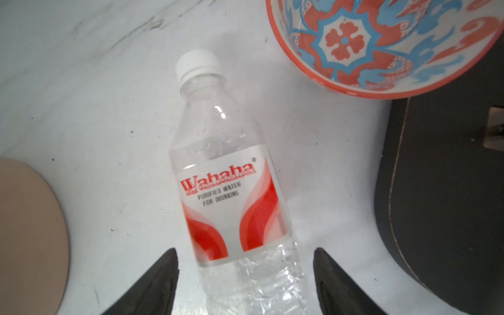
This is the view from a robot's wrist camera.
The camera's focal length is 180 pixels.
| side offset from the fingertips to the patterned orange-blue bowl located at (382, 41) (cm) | 10.3 right |
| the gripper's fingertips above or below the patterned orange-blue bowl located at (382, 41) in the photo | below |
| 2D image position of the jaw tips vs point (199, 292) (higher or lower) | higher |
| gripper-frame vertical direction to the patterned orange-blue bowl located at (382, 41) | up |
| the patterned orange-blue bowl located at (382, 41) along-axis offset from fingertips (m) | 0.095 |
